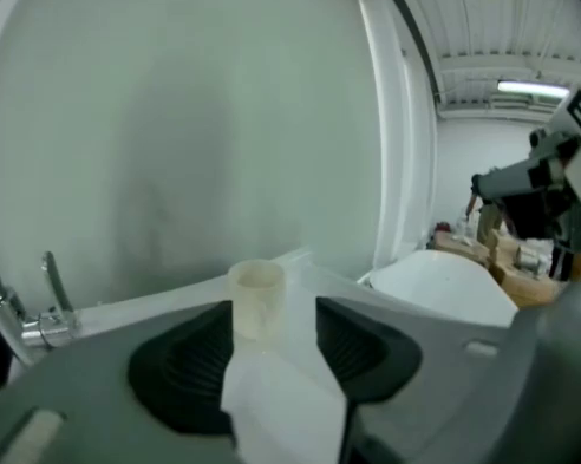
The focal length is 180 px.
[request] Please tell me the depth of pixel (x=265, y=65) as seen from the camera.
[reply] It's about 36.9 centimeters away.
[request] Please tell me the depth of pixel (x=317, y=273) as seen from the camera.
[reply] It's about 40.4 centimeters away.
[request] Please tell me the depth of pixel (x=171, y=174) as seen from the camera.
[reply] It's about 29.3 centimeters away.
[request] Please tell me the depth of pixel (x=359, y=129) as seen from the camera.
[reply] It's about 76.0 centimeters away.
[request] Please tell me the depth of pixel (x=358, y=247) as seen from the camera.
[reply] It's about 92.4 centimeters away.
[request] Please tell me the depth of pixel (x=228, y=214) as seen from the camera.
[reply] It's about 40.2 centimeters away.
